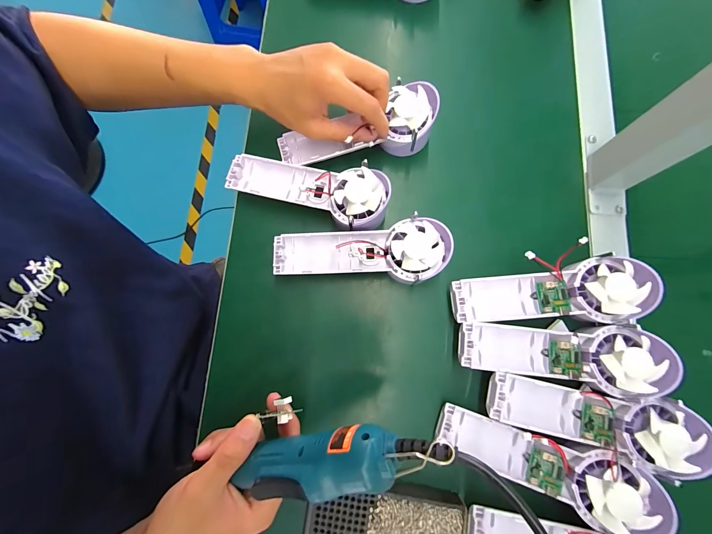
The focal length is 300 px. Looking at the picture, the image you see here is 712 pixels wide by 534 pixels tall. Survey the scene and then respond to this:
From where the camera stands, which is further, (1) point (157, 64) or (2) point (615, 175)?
(2) point (615, 175)

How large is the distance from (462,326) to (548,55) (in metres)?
0.362

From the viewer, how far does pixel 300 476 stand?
0.618 ft

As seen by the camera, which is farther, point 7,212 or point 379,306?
point 379,306

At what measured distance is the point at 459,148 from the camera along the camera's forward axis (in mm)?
363

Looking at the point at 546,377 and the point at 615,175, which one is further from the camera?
the point at 615,175

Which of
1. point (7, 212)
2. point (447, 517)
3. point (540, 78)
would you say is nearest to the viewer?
point (7, 212)

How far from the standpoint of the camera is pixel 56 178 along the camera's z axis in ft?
0.796

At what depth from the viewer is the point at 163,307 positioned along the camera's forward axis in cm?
33.2

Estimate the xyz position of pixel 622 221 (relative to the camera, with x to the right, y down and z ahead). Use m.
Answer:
(0.296, -0.051, 0.334)

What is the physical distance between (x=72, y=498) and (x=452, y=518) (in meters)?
0.308

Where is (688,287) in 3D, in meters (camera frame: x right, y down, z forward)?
(0.692, 0.042, 0.625)

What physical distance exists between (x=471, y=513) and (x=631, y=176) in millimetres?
366

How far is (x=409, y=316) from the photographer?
0.320 metres

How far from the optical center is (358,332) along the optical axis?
322mm

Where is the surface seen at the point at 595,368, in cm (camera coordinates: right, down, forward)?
(21.8, 9.2, 27.4)

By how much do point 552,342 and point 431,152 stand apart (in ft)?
0.788

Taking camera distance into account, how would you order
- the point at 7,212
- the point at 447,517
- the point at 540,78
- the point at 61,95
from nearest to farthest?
the point at 7,212 → the point at 447,517 → the point at 61,95 → the point at 540,78

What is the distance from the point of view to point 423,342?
30.9 cm

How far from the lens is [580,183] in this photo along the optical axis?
0.342 m

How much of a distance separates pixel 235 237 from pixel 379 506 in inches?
11.99

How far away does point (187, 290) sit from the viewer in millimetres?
360

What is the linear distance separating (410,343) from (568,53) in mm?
407
